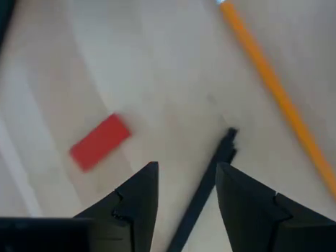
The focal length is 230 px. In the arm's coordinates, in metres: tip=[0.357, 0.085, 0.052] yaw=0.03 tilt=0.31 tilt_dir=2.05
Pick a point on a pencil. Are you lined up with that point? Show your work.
Pencil: at (282, 103)
Where the gripper would land: (193, 153)
Gap right in the image ~ 0.059 m
Gap up in the image ~ 0.034 m
Image right, in the arm's axes = (cos(yaw), sin(yaw)) = (cos(0.03), sin(0.03)) = (1.000, 0.030)
Image up, in the arm's axes = (-sin(yaw), cos(yaw)) = (-0.030, 1.000)
Move = gap right * image right + gap up * image up = 0.059 * (1.000, 0.030) + 0.034 * (-0.030, 1.000) = (0.058, 0.036) m
New position = tip + move = (0.357, 0.085) + (0.058, 0.036) = (0.415, 0.121) m
Distance to move = sqrt(0.058**2 + 0.036**2) = 0.068 m
Lined up (within 0.02 m)? 0.068 >= 0.02, so no
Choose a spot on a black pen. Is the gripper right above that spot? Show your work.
Black pen: at (203, 189)
Where the gripper would land: (193, 153)
Gap right in the image ~ 0.007 m
Gap up in the image ~ -0.025 m
Image right, in the arm's axes = (cos(yaw), sin(yaw)) = (cos(0.03), sin(0.03)) = (1.000, 0.030)
Image up, in the arm's axes = (-sin(yaw), cos(yaw)) = (-0.030, 1.000)
Move = gap right * image right + gap up * image up = 0.007 * (1.000, 0.030) + (-0.025) * (-0.030, 1.000) = (0.008, -0.025) m
New position = tip + move = (0.357, 0.085) + (0.008, -0.025) = (0.365, 0.060) m
Distance to move = sqrt(0.008**2 + (-0.025)**2) = 0.026 m
Lined up (within 0.02 m)? 0.026 >= 0.02, so no
